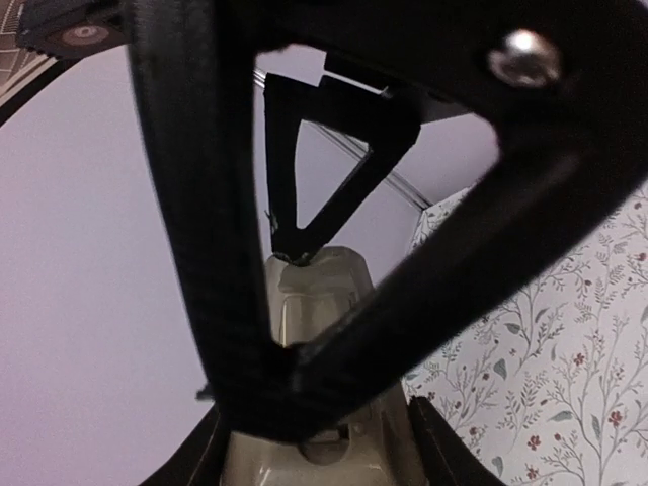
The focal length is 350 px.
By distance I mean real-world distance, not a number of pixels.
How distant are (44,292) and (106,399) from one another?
0.22 m

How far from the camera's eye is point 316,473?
0.204ft

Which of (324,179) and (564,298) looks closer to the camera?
(564,298)

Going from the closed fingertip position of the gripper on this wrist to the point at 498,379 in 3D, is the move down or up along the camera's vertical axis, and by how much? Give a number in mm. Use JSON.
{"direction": "down", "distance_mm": 131}

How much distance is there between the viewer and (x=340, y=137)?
874 millimetres

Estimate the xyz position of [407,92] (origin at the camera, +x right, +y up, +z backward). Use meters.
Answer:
(0.032, 0.054, -0.117)

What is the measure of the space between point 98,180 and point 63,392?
1.326 feet

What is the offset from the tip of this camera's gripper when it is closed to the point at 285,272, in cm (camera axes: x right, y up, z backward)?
(-1.5, 3.8, -4.7)

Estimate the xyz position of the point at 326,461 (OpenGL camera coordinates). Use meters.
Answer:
(0.001, -0.048, -0.065)

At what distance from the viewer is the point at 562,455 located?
243mm

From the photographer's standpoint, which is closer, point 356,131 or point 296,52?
point 356,131

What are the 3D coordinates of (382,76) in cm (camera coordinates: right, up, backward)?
(2.3, 6.1, -11.9)

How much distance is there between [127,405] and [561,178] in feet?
2.14

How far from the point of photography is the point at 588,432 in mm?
233

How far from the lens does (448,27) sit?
0.03 m

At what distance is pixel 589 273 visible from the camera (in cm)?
34.6

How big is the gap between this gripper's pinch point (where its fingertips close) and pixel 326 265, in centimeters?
6.5

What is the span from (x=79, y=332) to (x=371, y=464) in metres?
0.62

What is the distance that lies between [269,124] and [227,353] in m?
0.11

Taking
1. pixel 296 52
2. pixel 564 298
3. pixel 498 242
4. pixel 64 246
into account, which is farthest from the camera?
pixel 296 52

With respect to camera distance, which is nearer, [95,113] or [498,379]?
[498,379]

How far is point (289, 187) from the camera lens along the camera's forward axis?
0.14 meters

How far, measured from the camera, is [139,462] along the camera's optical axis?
1.506 feet

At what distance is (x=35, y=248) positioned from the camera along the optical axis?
19.21 inches

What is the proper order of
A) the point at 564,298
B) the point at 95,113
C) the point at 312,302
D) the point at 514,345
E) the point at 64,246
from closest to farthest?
the point at 312,302 < the point at 564,298 < the point at 514,345 < the point at 64,246 < the point at 95,113

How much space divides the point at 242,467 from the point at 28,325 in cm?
63.3

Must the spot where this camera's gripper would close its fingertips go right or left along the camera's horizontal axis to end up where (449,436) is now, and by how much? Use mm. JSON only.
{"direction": "right", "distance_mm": 30}
